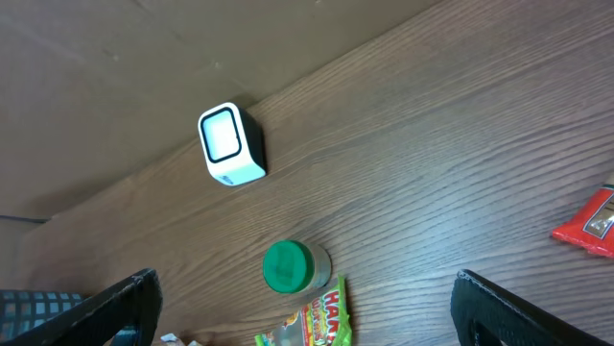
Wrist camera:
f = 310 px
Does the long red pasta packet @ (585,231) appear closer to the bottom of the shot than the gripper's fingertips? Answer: No
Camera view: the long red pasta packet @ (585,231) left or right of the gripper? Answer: Right
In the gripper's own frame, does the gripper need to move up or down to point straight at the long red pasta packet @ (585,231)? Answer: Down
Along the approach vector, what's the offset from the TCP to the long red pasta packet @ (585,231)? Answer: Around 0.188 m
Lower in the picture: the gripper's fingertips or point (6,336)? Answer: Point (6,336)
